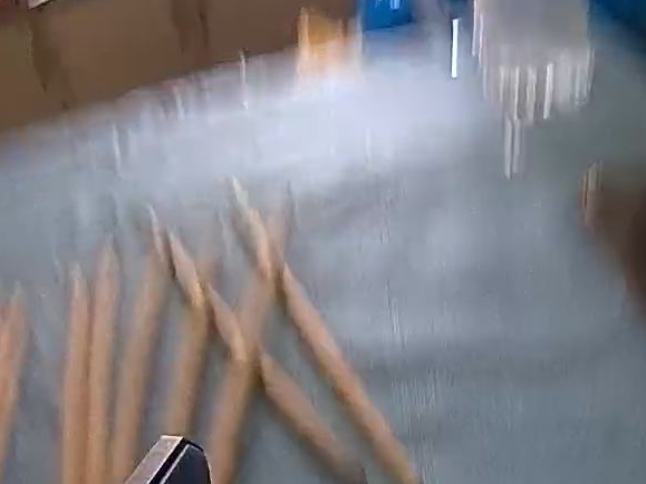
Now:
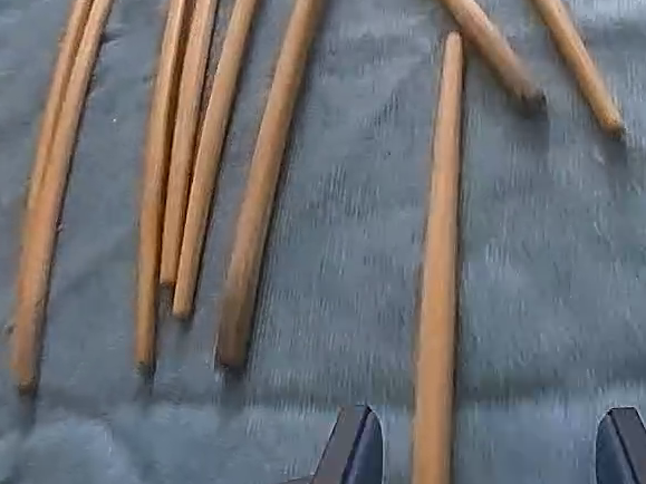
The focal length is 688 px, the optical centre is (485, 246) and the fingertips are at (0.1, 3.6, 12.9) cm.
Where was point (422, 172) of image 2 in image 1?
out of view
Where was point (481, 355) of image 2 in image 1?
out of view
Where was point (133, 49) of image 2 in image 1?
[37, 443]
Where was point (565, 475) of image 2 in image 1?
out of view
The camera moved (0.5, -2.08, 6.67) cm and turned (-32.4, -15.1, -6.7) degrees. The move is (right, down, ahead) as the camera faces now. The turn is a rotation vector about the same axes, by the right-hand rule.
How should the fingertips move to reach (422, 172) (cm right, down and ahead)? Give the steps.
Match in image 1: out of view, so can't triangulate
Depth by eye ≈ 16.8 cm
Right of the camera = (x − centre x) × depth / focal length = (422 − 485) × 16.8 / 688 = -1.5 cm
Down from the camera = (y − centre y) × depth / focal length = (172 − 246) × 16.8 / 688 = -1.8 cm
From the fingertips = (right, down, depth) − fingertips = (-1.5, -1.8, 16.8) − (0.1, 3.6, 12.9) = (-1.6, -5.4, 3.9) cm
Between the fingers? no
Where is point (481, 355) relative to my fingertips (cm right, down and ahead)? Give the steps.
Match in image 1: out of view, so can't triangulate
Depth by eye ≈ 14.6 cm
Right of the camera = (x − centre x) × depth / focal length = (481 − 485) × 14.6 / 688 = -0.1 cm
Down from the camera = (y − centre y) × depth / focal length = (355 − 246) × 14.6 / 688 = 2.3 cm
From the fingertips = (right, down, depth) − fingertips = (-0.1, 2.3, 14.6) − (0.1, 3.6, 12.9) = (-0.2, -1.3, 1.7) cm
Between the fingers? no
